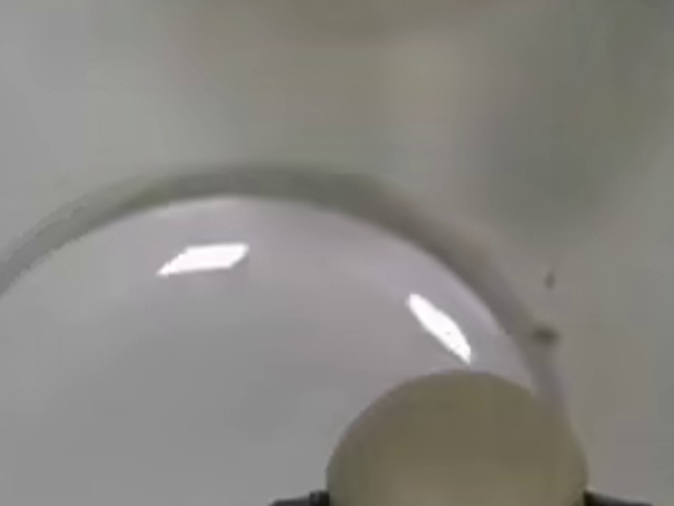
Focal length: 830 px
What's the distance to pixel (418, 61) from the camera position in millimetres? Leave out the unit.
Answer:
434
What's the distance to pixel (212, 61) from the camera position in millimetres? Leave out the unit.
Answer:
424
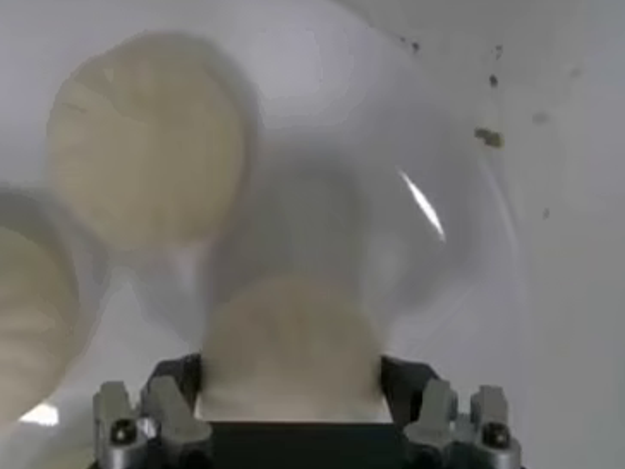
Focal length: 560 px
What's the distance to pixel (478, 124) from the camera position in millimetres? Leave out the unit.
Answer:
285
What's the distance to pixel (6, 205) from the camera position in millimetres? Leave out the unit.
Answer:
221
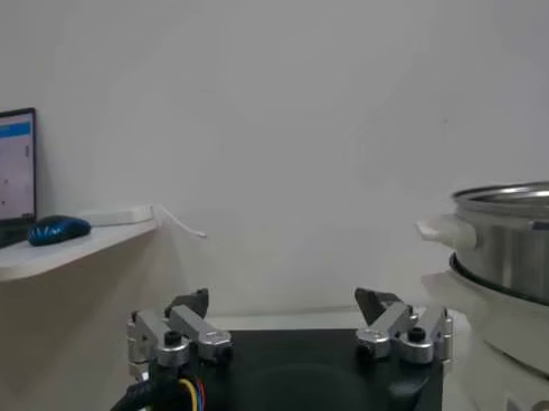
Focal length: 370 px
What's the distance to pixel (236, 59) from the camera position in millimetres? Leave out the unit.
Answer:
642
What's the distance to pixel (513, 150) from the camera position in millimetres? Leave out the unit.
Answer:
603
